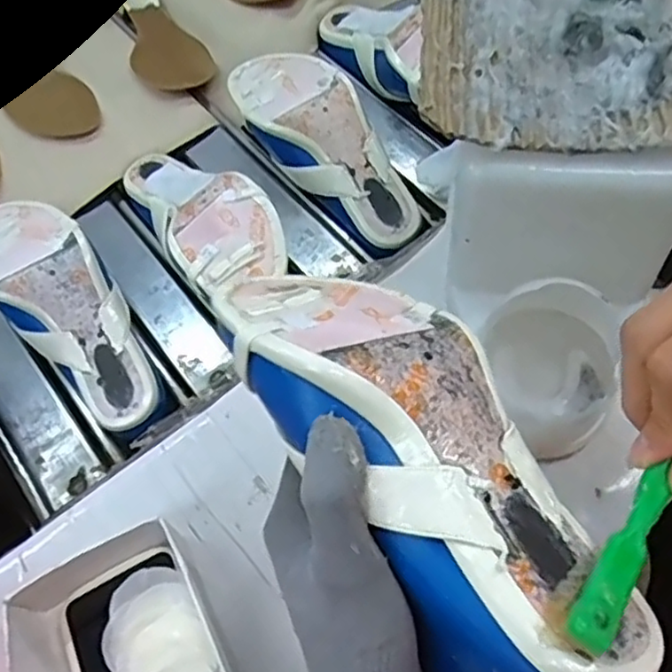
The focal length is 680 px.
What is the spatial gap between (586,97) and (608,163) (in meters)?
0.045

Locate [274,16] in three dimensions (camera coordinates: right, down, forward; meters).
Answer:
(-0.068, -0.355, 0.752)

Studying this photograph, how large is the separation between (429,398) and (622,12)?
0.259 metres

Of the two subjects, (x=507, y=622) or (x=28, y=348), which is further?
(x=28, y=348)

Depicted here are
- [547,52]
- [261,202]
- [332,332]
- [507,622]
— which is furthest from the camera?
[261,202]

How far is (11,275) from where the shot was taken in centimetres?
52.8

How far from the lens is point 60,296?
525 millimetres

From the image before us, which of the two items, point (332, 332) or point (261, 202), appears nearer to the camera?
point (332, 332)

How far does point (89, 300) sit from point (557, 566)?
41.3 cm

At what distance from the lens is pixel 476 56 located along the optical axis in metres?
0.395

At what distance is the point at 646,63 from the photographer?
0.363 m

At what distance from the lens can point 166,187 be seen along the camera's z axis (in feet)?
1.968

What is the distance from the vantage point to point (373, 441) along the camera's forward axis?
0.260 meters

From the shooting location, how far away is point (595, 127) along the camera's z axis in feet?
1.194

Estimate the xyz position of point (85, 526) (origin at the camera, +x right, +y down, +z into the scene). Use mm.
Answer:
(-169, 128, 457)

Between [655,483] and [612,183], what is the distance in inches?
7.57

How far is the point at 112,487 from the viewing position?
472mm

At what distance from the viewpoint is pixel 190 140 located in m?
0.664

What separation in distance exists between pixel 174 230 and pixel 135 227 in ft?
0.353

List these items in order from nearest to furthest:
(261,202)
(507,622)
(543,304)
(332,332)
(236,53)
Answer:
(507,622), (332,332), (543,304), (261,202), (236,53)

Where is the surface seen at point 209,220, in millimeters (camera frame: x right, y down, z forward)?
(-100, -91, 534)

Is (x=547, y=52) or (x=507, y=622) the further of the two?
(x=547, y=52)

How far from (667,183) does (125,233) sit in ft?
1.467
